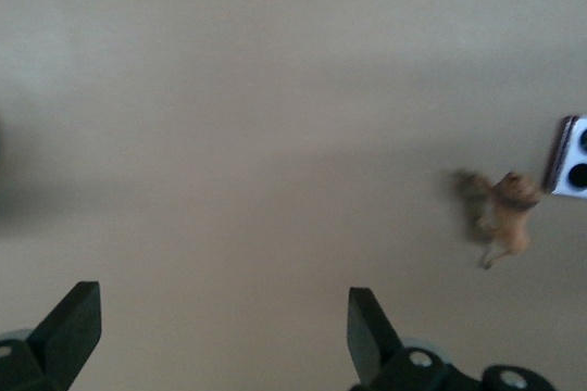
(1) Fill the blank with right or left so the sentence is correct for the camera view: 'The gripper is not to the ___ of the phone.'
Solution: Right.
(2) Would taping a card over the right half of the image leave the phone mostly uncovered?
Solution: No.
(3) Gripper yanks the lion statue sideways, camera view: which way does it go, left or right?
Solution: Left.
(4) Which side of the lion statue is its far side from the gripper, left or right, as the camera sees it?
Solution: Right.
